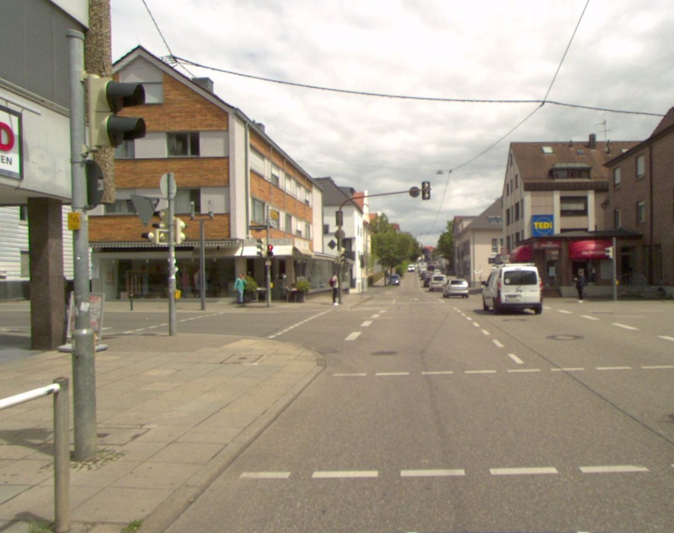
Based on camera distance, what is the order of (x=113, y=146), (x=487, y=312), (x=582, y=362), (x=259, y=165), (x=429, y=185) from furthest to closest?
(x=259, y=165), (x=429, y=185), (x=487, y=312), (x=582, y=362), (x=113, y=146)

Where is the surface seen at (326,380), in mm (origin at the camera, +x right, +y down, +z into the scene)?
(-88, 1910, 8550)

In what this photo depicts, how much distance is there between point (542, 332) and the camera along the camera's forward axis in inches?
510

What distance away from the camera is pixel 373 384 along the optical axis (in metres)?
7.99

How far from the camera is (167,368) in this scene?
938cm

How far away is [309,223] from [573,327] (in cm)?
3168

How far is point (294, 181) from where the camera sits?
3834cm

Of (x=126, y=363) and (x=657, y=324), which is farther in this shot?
(x=657, y=324)

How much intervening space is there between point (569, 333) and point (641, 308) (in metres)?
11.1

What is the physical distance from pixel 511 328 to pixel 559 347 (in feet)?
11.9

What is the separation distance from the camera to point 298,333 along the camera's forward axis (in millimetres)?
14686

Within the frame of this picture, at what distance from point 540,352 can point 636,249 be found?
25.4m

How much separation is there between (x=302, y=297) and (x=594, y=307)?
1496 cm

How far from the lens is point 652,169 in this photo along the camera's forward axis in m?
28.4

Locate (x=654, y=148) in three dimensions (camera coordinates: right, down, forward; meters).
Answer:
(19.43, -7.16, 28.40)

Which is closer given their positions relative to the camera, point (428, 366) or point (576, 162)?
point (428, 366)

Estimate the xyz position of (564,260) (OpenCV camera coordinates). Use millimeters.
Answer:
(14892, -387, 30833)

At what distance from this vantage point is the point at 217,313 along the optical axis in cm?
2202

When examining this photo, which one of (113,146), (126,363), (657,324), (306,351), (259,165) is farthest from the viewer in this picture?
(259,165)

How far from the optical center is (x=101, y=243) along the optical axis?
27.5 metres

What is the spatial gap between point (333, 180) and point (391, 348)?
49.5m

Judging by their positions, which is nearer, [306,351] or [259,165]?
[306,351]

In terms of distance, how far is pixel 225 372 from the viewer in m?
8.99
